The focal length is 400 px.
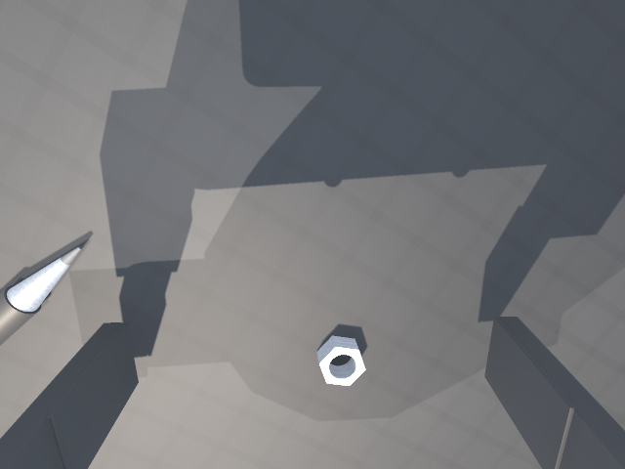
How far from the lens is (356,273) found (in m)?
0.12

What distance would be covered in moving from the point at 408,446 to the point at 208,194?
110mm

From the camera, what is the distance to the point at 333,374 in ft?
0.40

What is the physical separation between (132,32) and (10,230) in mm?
62

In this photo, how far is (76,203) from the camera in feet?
0.35

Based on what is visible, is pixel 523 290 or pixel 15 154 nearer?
pixel 15 154

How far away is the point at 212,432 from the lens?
0.13 metres

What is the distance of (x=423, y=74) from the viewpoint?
107 millimetres

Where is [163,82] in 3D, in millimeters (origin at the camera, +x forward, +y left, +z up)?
(102, 38, 39)

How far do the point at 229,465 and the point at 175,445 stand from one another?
2.0 cm

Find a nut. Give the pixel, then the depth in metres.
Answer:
(343, 370), 0.126 metres

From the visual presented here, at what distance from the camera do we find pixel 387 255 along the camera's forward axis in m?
0.12

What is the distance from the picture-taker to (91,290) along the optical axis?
0.375 feet

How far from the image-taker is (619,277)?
5.12 inches

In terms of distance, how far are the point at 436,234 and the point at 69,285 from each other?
0.11 meters

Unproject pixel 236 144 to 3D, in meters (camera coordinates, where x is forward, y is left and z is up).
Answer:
(0.107, 0.020, 0.024)

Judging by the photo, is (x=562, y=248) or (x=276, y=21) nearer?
(x=276, y=21)
